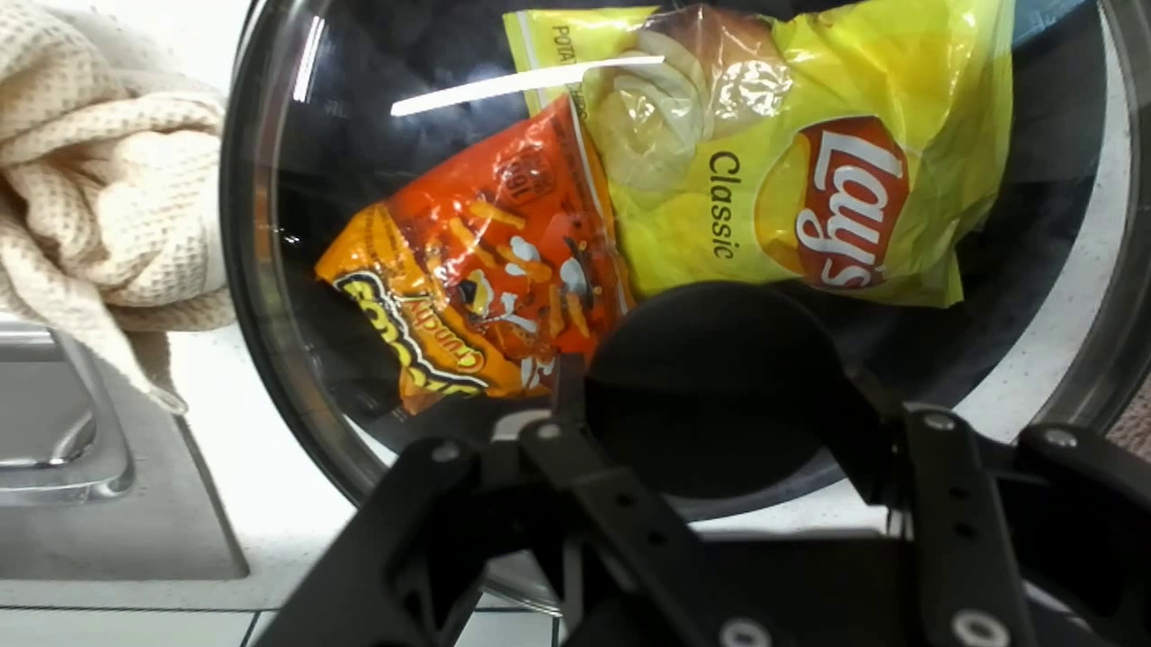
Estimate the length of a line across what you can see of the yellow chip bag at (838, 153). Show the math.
Real size ≈ 13.1 cm
Endpoints: (600, 153), (1006, 153)
Size in pixels = 1006 - 600 = 406 px
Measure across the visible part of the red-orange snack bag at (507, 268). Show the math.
Real size ≈ 9.4 cm
Endpoints: (385, 341), (610, 207)
Size in pixels = √((610 - 385)² + (341 - 207)²) = 262 px
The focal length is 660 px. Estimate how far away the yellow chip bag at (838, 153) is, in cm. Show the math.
Depth = focal length × real size / size in pixels = 660 × 13.1 / 406 = 21.3 cm
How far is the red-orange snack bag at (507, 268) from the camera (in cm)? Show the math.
Depth = focal length × real size / size in pixels = 660 × 9.4 / 262 = 23.7 cm
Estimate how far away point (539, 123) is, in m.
0.22
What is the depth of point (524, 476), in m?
0.11
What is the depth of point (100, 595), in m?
0.44
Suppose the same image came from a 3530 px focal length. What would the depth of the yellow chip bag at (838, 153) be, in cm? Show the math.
Depth = focal length × real size / size in pixels = 3530 × 13.1 / 406 = 113.9 cm
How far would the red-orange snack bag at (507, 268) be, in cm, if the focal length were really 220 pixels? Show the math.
Depth = focal length × real size / size in pixels = 220 × 9.4 / 262 = 7.9 cm
